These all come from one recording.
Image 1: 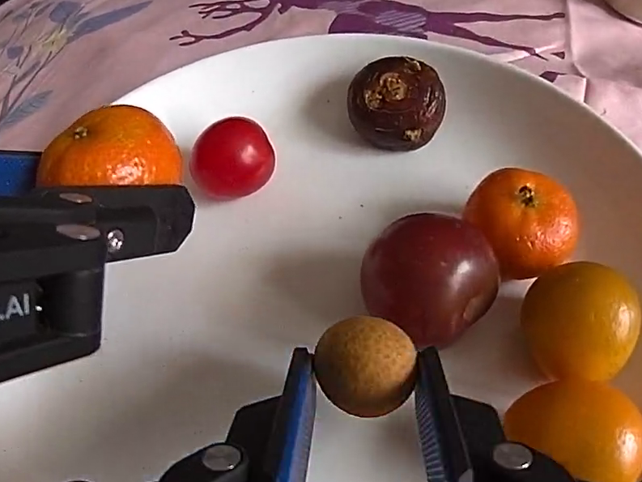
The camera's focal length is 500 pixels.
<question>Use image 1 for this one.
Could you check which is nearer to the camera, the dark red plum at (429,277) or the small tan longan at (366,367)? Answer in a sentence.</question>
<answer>In the depth comparison of the dark red plum at (429,277) and the small tan longan at (366,367), the closer one is the small tan longan.</answer>
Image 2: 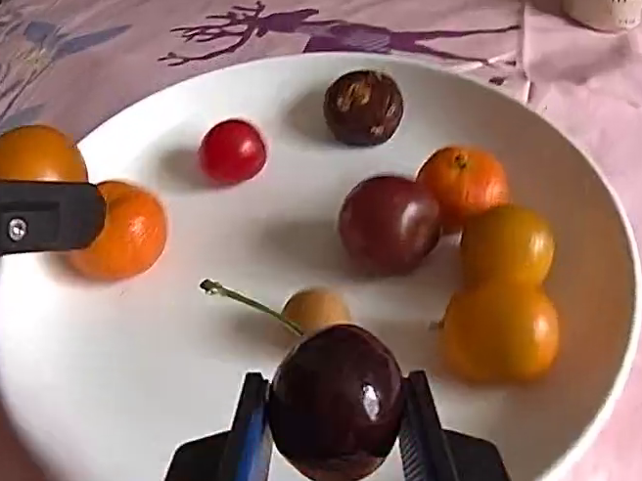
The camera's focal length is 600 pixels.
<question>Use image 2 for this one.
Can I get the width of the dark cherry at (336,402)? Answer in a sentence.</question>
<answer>The real-world width of the dark cherry at (336,402) is close to 2.7cm.</answer>
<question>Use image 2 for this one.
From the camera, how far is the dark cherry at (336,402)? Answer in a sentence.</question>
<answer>The z-distance from the camera to the dark cherry at (336,402) is 10.5cm.</answer>
